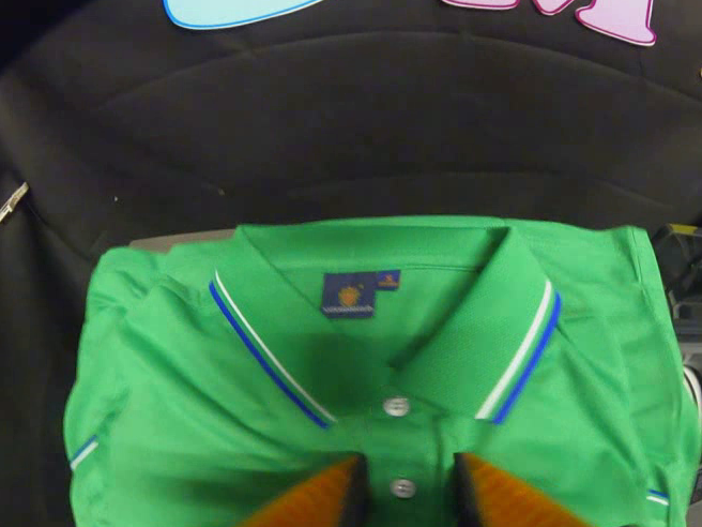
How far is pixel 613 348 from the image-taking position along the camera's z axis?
0.168 m

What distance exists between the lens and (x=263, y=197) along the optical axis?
2.571 ft

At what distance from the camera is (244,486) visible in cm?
15.8

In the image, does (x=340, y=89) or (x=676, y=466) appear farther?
(x=340, y=89)

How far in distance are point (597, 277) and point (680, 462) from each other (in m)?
0.165

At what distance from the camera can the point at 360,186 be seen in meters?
0.735

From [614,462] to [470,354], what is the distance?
12.0 centimetres

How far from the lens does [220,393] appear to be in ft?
0.670

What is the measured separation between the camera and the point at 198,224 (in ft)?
2.839

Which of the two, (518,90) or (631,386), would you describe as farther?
(518,90)

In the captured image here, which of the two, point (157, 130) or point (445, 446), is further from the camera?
point (157, 130)

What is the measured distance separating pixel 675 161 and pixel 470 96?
53.2cm

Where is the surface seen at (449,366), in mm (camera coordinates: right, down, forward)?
(54, 65, 179)

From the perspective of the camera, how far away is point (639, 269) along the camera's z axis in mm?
198

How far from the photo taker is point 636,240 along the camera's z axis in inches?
8.40

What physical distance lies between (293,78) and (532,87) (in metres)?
0.403

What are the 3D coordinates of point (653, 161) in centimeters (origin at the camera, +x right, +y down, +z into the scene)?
(65.2, -31.6, 54.7)

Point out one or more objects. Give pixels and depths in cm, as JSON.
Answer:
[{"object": "folded green polo shirt", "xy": [385, 350], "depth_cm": 20.3}]
